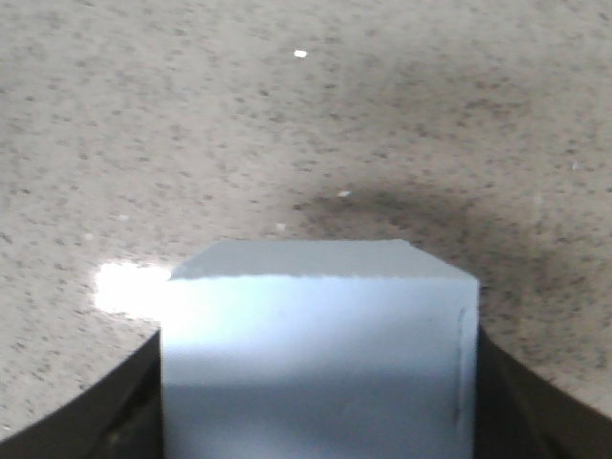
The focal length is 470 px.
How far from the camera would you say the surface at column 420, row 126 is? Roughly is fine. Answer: Approx. 8in.
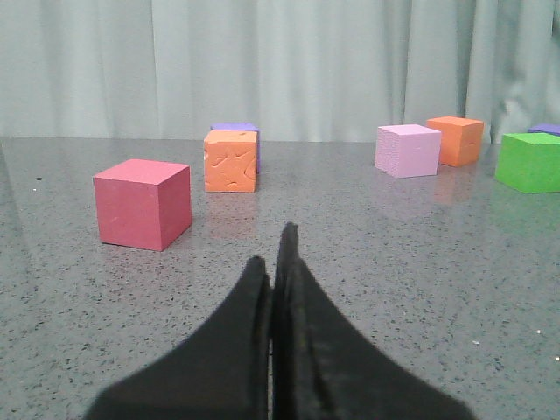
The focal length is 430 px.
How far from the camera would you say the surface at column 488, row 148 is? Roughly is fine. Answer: Approx. 30in.
